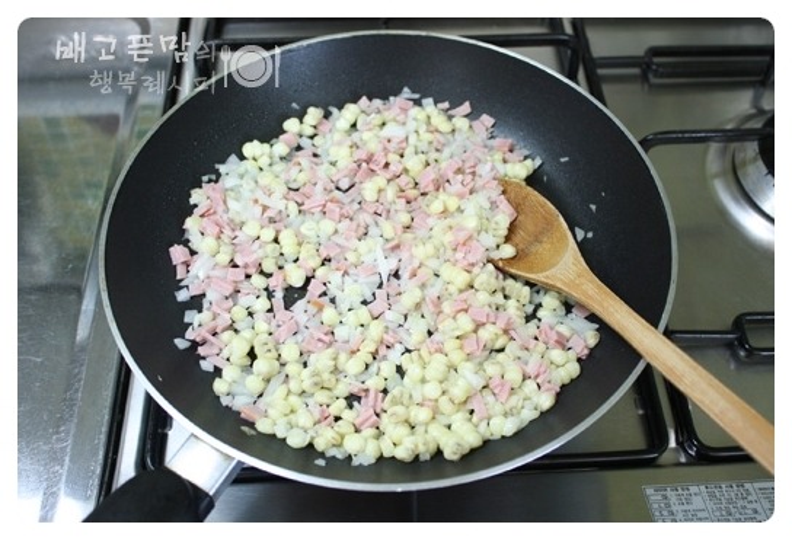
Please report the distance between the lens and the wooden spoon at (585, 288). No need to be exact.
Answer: 0.54 m
